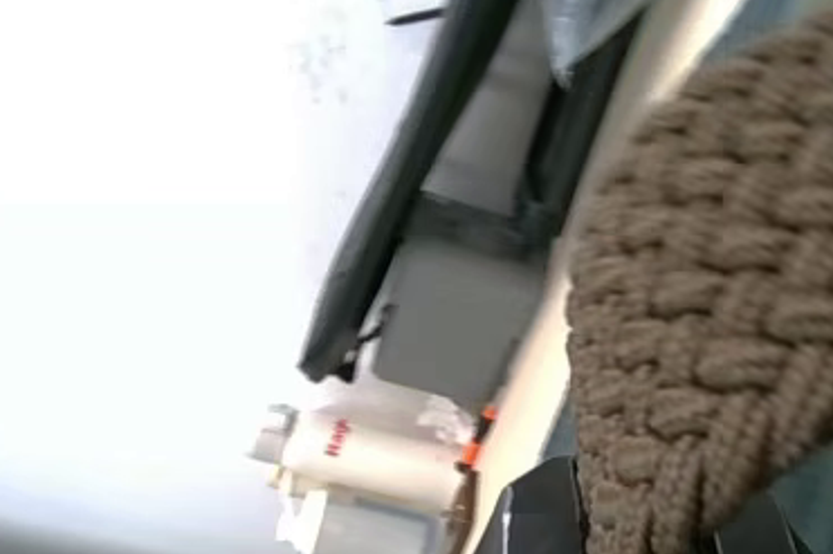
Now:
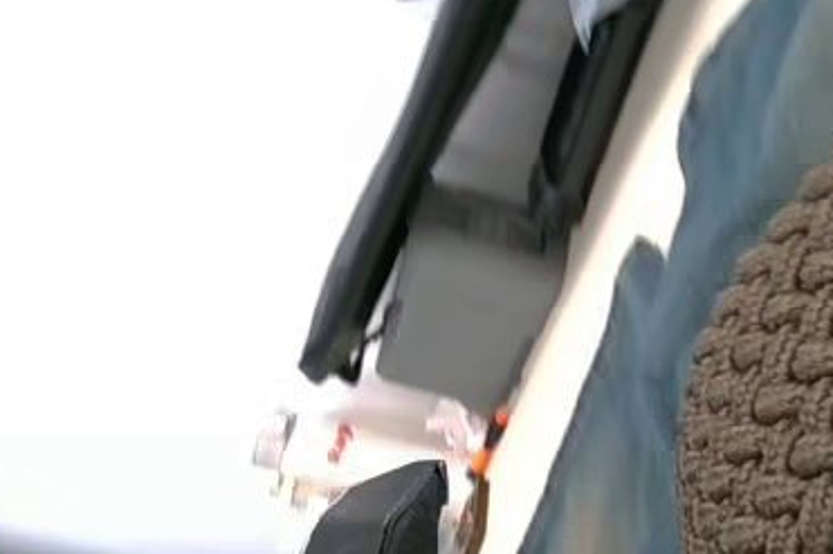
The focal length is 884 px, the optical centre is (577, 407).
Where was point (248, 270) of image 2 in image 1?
[248, 274]
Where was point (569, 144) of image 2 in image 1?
[552, 161]
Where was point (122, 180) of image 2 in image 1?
[129, 189]
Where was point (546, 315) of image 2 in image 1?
[531, 319]
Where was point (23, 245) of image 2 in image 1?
[34, 249]
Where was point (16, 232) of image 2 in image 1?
[27, 237]
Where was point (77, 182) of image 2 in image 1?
[86, 191]
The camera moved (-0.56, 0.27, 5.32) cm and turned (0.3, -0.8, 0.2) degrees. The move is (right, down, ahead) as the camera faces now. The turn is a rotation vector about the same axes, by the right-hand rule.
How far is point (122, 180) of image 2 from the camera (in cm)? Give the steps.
Same point in image 1: (129, 189)
Lens distortion: small
With the camera's turn undone = (129, 189) rotated by (-0.3, 0.8, -0.2) degrees = (144, 197)
Disparity in x = 144 − 122 = 22 px
Pixels from centre = 144 − 577 = -433 px
Depth = (focal length × move right − pixels from centre × move ahead) / disparity = (884 × (-0.56) − (-433) × 5.32) / 22 = (-495.04 − (-2303.56)) / 22 = 1808.52 / 22 = 82.2 cm
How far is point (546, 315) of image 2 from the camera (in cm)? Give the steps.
Same point in image 1: (531, 319)
Lens distortion: small
With the camera's turn undone = (531, 319) rotated by (-0.3, 0.8, -0.2) degrees = (543, 324)
Disparity in y = 324 − 315 = 9 px, too small to triangulate
Estimated depth ≈ 75.2 cm
